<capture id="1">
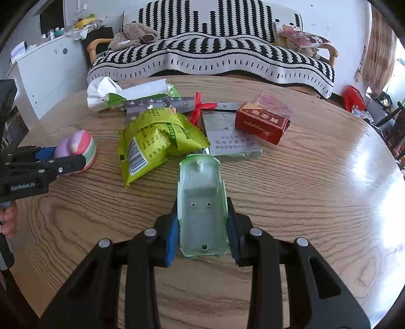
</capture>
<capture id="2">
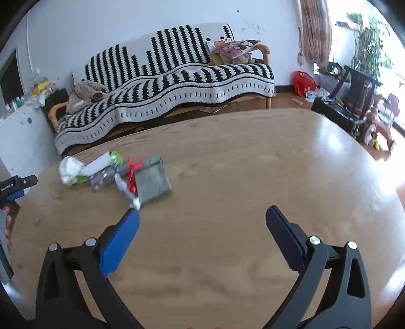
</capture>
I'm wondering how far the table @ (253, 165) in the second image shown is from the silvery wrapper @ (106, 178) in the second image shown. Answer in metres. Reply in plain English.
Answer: It's about 0.295 m.
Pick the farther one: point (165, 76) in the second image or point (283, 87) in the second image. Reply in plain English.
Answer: point (283, 87) in the second image
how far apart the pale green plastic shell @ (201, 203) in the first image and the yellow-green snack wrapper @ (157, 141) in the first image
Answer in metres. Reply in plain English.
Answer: ~0.065 m
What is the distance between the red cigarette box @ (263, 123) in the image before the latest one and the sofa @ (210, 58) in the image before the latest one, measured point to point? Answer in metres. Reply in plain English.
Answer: Somewhere around 0.732 m.
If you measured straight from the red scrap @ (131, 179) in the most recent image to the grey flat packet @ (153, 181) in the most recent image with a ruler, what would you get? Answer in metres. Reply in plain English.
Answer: That's roughly 0.049 m.
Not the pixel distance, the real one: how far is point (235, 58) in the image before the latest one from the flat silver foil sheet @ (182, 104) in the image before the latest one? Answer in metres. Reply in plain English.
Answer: Estimated: 0.680 m.
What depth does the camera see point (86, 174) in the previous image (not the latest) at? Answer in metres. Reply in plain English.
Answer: It's 0.155 m away.
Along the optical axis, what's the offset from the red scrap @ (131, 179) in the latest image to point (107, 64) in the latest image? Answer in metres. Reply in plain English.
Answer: 0.719 m, approximately.
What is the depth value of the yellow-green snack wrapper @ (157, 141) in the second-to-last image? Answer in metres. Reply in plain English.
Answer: Maybe 0.130 m.
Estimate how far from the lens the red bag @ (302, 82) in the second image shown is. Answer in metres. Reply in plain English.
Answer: About 1.558 m.
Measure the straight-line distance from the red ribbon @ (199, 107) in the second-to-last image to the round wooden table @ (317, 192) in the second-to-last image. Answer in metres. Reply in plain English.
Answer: ~0.176 m
